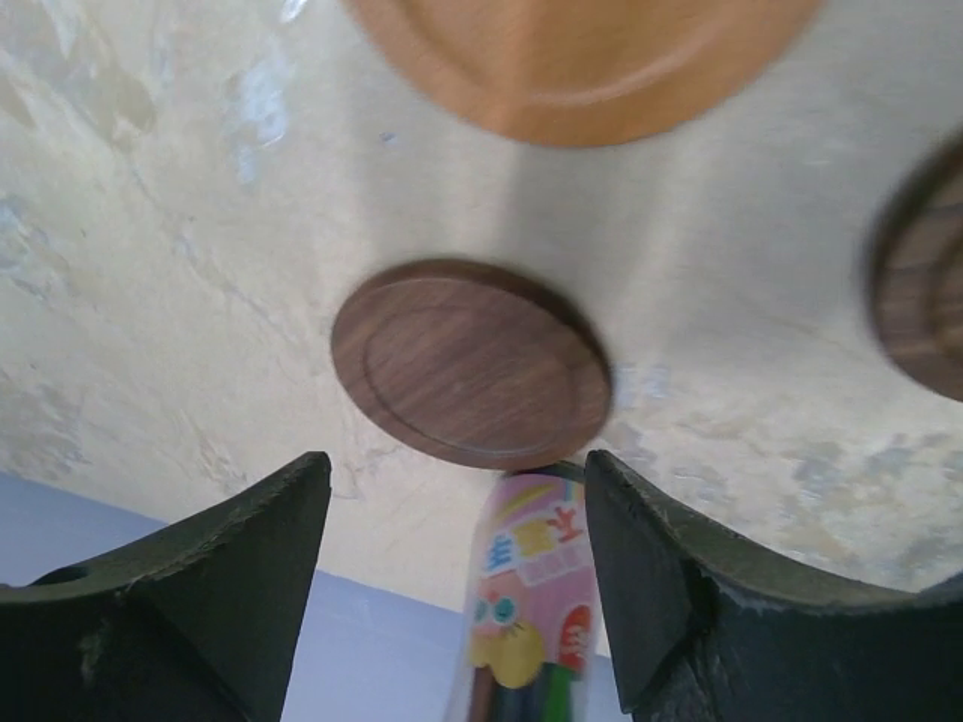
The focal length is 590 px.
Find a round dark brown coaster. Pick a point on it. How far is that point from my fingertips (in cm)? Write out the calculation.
Where the fingertips would meet: at (456, 464), depth ≈ 14.8 cm
Round dark brown coaster: at (462, 357), depth ≈ 17.6 cm
Forward = object depth - fingertip depth = 17.6 - 14.8 = 2.8 cm
Right of the fingertips ≈ 0.0 cm
Down from the fingertips ≈ -2.7 cm
Total distance = √(forward² + right² + down²) = √(2.8² + 0.0² + (-2.7)²) = 3.9 cm
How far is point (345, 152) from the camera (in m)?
0.141
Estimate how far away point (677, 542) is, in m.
0.086
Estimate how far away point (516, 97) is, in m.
0.115
